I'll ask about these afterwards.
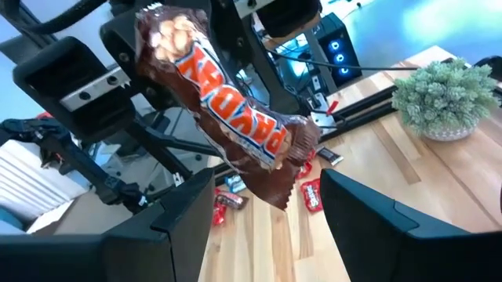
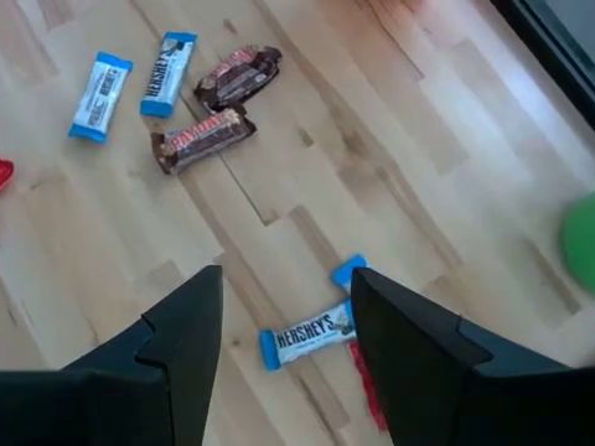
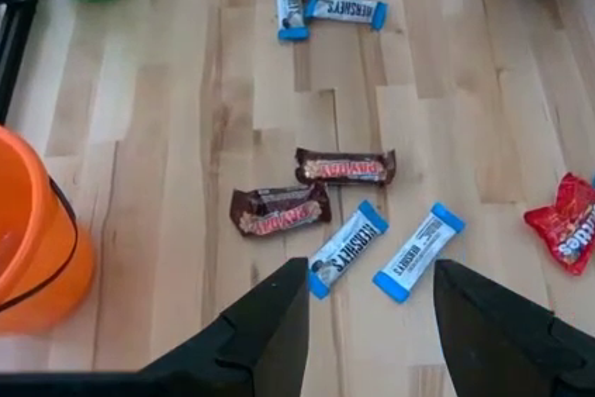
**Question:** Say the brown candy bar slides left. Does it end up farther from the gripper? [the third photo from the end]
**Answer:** Yep

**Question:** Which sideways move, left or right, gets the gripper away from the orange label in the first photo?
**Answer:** Right

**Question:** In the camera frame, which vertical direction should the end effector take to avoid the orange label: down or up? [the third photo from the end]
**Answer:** Down

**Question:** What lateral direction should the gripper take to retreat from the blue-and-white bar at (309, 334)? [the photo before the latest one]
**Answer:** Left

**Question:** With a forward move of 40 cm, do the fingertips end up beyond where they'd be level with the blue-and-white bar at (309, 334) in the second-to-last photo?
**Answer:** Yep

